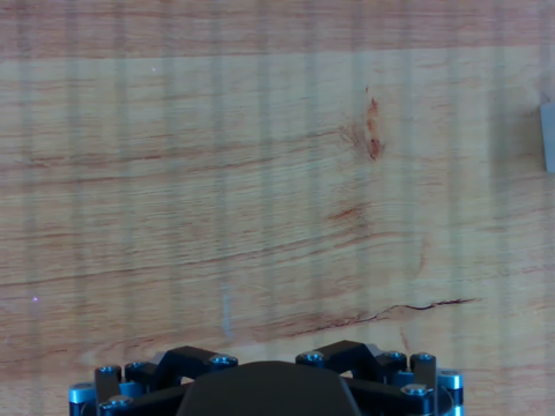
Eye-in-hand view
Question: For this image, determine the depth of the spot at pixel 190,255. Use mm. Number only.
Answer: 447

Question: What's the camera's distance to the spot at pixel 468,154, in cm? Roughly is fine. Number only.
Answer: 45

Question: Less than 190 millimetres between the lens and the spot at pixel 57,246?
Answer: nope

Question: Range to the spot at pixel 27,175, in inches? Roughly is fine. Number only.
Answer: 17

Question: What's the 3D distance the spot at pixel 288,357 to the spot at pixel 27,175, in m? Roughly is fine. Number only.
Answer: 0.27

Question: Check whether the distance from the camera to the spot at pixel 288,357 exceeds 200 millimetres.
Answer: yep

